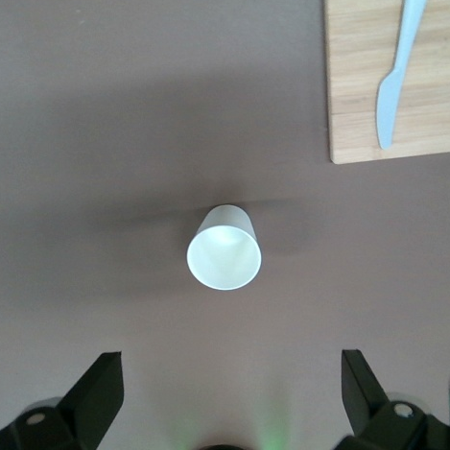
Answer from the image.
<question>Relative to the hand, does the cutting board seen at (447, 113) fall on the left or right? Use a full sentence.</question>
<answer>To grasp the cutting board seen at (447, 113), the jaws have to slide right.</answer>
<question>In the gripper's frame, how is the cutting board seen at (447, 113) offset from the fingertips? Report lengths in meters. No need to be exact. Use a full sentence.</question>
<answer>Move 0.22 meters to the right, 0.15 meters up and 0.25 meters forward.</answer>
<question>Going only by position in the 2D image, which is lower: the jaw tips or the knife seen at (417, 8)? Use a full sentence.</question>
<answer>The jaw tips are lower in the 2D image.</answer>
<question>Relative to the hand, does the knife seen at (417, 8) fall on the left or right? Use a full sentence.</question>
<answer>To grasp the knife seen at (417, 8), the jaws have to slide right.</answer>
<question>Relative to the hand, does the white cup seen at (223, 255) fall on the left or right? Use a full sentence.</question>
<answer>To grasp the white cup seen at (223, 255), the jaws have to slide left.</answer>
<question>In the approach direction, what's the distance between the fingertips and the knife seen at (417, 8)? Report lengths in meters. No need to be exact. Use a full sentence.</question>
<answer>In the pointing direction, the distance still to close between the jaws and the knife seen at (417, 8) is 0.22 meters.</answer>
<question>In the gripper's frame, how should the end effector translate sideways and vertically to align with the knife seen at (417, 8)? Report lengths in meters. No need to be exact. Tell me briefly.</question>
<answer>Shift 0.17 meters to the right and 0.24 meters up.</answer>
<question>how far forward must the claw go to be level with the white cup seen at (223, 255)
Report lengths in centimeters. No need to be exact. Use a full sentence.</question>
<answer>Only counting the approach direction, the white cup seen at (223, 255) is forward of the fingertip plane by 27 centimeters.</answer>
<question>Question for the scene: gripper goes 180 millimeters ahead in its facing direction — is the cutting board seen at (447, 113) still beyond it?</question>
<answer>Yes</answer>
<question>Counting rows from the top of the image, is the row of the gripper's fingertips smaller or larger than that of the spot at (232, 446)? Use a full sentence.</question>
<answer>The row number is smaller for the gripper's fingertips.</answer>
